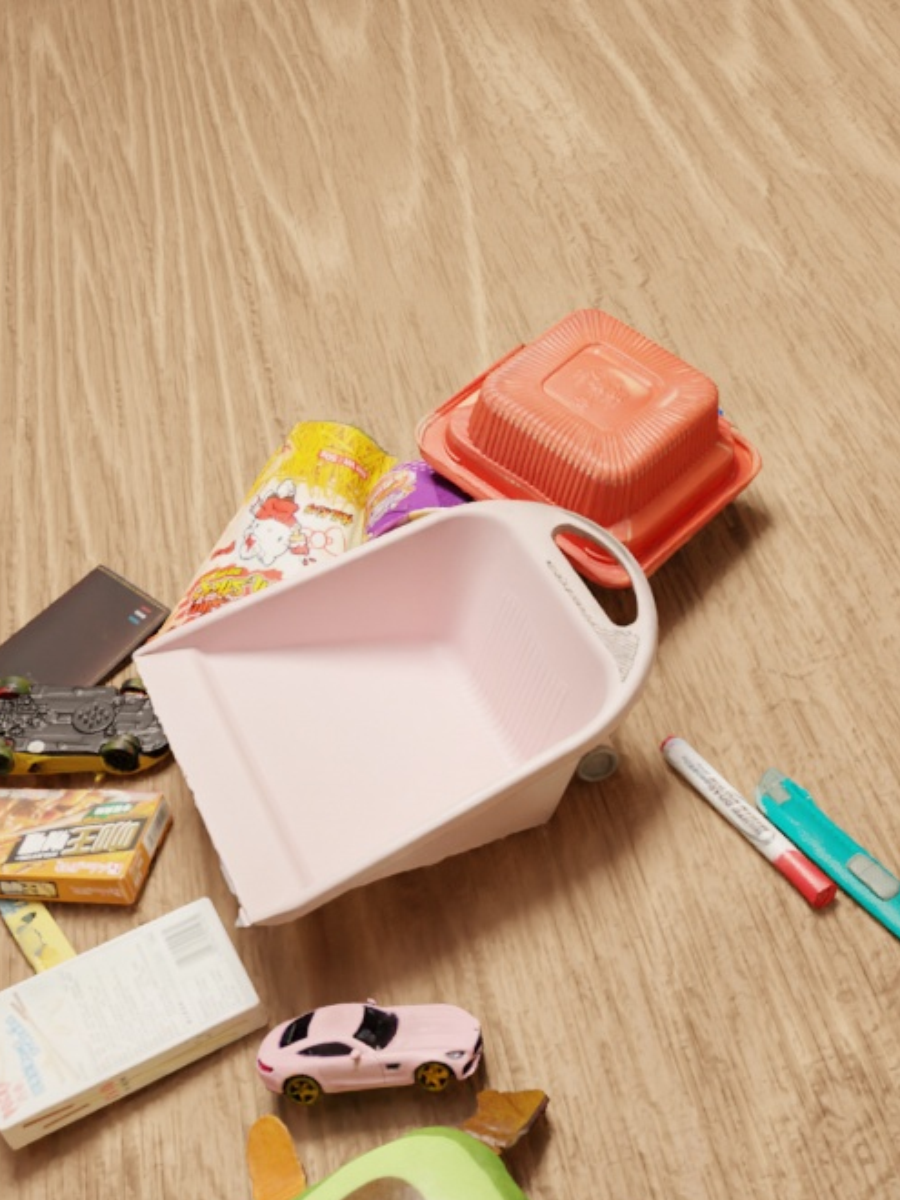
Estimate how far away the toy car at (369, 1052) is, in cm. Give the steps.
Edges: (255, 1061), (483, 1036)
Actual size ≈ 12.1 cm
Size in pixels = sqrt((483 - 255)^2 + (1061 - 1036)^2) = 229 px
Focal length ≈ 1670 px
Depth = focal length * actual size / size in pixels = 1670 * 12.1 / 229 = 88.2 cm
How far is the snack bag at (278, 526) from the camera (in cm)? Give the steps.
Edges: (304, 422), (170, 631)
Actual size ≈ 17.5 cm
Size in pixels = sqrt((304 - 170)^2 + (631 - 422)^2) = 248 px
Depth = focal length * actual size / size in pixels = 1670 * 17.5 / 248 = 117.8 cm
